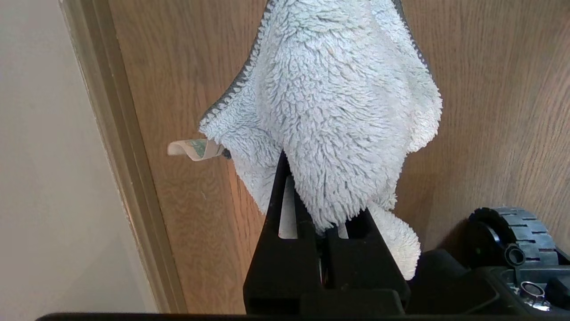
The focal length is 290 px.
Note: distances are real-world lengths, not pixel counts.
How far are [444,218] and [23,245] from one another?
60.6cm

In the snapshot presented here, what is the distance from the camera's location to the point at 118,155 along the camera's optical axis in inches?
16.94

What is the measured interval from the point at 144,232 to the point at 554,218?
72.8cm

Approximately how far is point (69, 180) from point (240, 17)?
1.001ft

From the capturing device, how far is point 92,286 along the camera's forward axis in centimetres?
39.2

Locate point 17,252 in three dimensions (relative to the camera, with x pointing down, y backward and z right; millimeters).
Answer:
(83, -283, -257)

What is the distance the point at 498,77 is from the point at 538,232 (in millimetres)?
232

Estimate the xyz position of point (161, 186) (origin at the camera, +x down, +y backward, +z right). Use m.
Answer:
(0.036, -0.521, -0.218)

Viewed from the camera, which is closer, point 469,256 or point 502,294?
point 502,294

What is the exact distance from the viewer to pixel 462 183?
0.505 meters

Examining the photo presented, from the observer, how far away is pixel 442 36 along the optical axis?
0.411 m

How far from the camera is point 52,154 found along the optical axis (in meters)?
0.322

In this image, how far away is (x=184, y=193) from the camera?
528mm

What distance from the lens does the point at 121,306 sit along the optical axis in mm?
455

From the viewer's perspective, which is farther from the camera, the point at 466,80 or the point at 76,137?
the point at 466,80

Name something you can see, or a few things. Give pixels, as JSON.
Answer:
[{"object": "cloth", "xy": [339, 111]}]

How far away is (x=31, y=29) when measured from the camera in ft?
0.980

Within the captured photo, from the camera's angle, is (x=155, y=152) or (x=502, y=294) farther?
(x=155, y=152)
